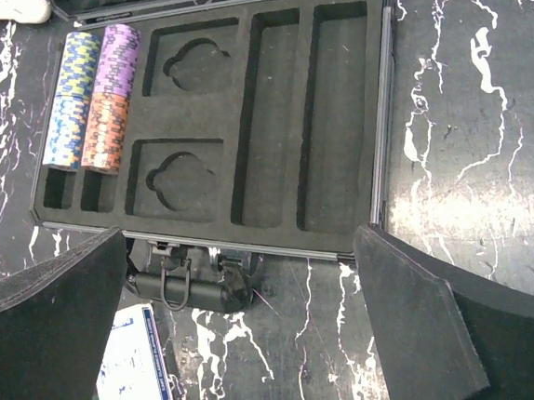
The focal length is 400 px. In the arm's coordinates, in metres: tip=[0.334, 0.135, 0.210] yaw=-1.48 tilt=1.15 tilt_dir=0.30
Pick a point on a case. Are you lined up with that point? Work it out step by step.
Case: at (252, 174)
Where the gripper would land if lowered vertically: (320, 250)
Offset right in the picture ≈ -0.055 m
Offset up in the picture ≈ 0.063 m
Picture right, in the arm's axes = (cos(yaw), sin(yaw)) = (cos(-1.48), sin(-1.48)) = (0.091, -0.996)
Picture up, in the arm's axes = (-sin(yaw), cos(yaw)) = (0.996, 0.091)
Move = offset right × picture right + offset up × picture up = -0.055 × (0.091, -0.996) + 0.063 × (0.996, 0.091) = (0.058, 0.061) m
Target = tip + move = (0.334, 0.135) + (0.058, 0.061) = (0.392, 0.196) m
Length of the move = √(0.058² + 0.061²) = 0.084 m
Lined up (within 0.02 m)? 0.084 ≥ 0.02, so no
